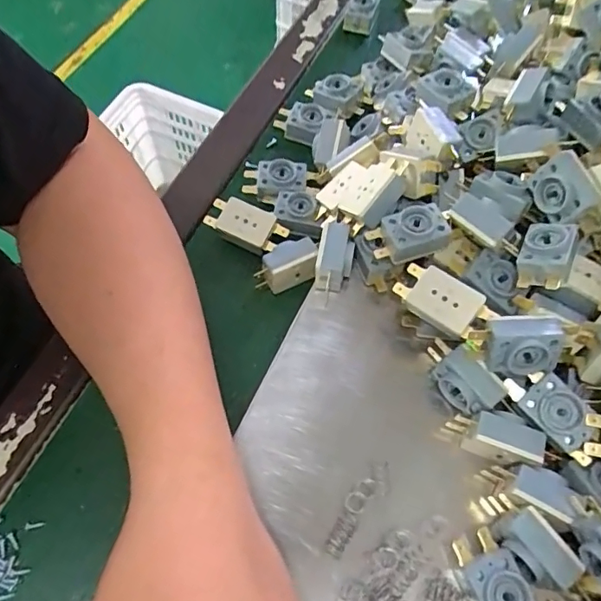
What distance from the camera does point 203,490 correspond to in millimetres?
225

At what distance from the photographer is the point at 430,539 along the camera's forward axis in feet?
0.873

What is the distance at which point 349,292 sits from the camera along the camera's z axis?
336 mm

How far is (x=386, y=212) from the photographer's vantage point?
12.42 inches

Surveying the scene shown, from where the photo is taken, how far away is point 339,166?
368 millimetres

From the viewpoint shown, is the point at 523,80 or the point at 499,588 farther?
the point at 523,80

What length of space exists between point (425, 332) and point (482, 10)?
10.90 inches

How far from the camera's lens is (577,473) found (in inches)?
10.72

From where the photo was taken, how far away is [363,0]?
0.480 metres

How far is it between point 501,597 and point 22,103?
35.4 centimetres

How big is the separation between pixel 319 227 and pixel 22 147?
0.189 meters

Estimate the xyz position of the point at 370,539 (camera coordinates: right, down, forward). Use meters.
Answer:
(0.036, 0.124, 0.262)

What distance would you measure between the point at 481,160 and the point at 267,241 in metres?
0.162

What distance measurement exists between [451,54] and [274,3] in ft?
4.554

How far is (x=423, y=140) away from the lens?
13.60 inches

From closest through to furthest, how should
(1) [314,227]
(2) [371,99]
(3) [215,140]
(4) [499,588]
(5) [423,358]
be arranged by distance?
(4) [499,588] < (5) [423,358] < (1) [314,227] < (2) [371,99] < (3) [215,140]

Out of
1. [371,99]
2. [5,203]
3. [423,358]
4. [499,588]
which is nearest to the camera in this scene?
[499,588]

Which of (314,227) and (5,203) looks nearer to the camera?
(5,203)

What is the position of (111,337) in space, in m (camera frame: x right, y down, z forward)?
(-0.104, 0.020, 0.277)

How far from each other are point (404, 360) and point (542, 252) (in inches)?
4.10

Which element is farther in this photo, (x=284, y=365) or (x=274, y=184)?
(x=274, y=184)

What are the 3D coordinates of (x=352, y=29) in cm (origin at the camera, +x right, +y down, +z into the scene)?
(5.0, -26.1, 48.6)

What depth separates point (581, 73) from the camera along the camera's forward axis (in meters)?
0.380
